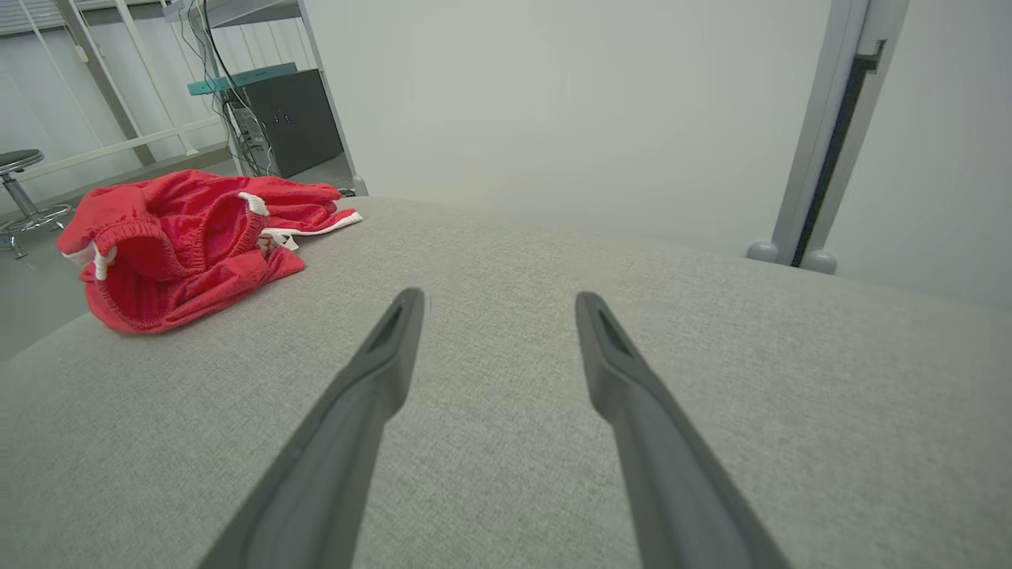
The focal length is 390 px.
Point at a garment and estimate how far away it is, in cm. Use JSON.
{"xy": [183, 240], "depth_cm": 32.9}
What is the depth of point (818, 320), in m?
0.244
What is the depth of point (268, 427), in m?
0.216
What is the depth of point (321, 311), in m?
0.303
